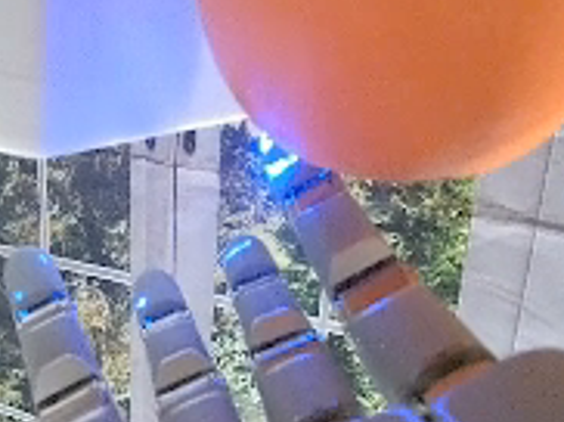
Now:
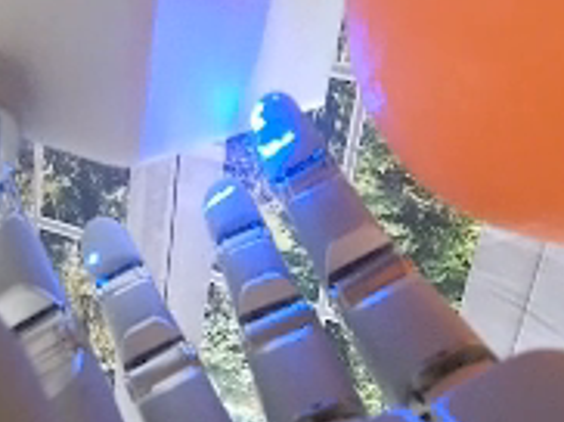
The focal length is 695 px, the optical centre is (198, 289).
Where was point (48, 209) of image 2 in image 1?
[57, 248]
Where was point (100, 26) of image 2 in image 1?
[10, 42]
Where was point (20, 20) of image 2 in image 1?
out of view
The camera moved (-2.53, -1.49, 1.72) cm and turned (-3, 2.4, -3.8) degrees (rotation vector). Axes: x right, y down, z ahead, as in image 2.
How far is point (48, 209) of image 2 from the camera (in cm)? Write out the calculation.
In image 1: (57, 248)
Lens distortion: small, but non-square pixels can throw off triangulation
Depth ≈ 75.0 cm
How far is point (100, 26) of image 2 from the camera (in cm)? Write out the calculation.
In image 1: (10, 42)
Lens distortion: small, but non-square pixels can throw off triangulation
Depth ≈ 12.9 cm
